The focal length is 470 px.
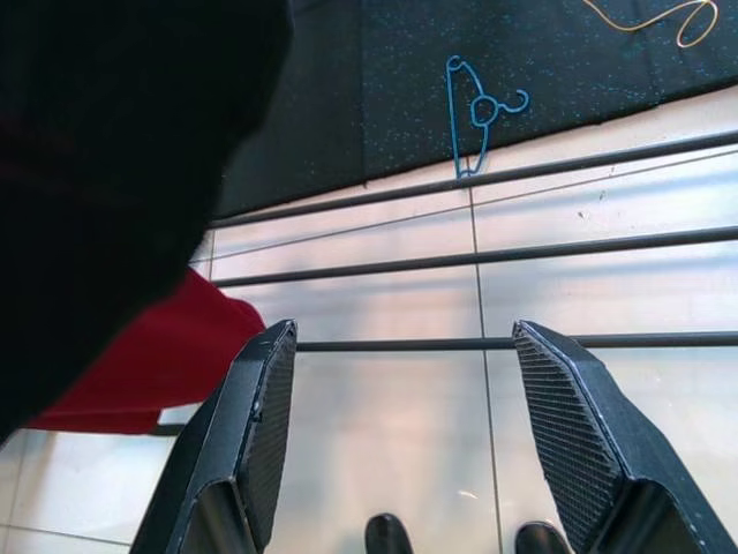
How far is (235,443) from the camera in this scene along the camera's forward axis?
2.86 inches

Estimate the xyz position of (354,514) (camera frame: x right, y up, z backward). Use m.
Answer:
(-0.025, -0.370, -0.707)

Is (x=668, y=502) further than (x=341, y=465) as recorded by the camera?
No

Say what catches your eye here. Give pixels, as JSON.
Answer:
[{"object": "spare hanger", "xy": [474, 111]}]

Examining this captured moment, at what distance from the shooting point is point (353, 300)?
0.837 meters

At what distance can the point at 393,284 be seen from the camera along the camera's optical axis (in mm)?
815

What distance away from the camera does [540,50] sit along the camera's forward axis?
32.01 inches

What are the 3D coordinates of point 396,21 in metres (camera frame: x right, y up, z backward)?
(0.053, 0.528, -1.000)

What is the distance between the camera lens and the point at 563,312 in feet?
2.220

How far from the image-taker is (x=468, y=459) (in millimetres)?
666

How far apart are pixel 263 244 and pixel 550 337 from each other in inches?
35.84

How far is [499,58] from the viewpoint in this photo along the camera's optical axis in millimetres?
847

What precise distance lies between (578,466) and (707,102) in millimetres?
798

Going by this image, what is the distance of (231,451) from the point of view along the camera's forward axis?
0.071 meters

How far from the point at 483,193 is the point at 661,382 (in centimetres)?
38.5

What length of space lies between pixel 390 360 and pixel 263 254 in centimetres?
36.4

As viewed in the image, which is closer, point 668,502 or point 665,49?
point 668,502

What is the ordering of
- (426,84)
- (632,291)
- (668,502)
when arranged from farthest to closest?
(426,84) > (632,291) > (668,502)
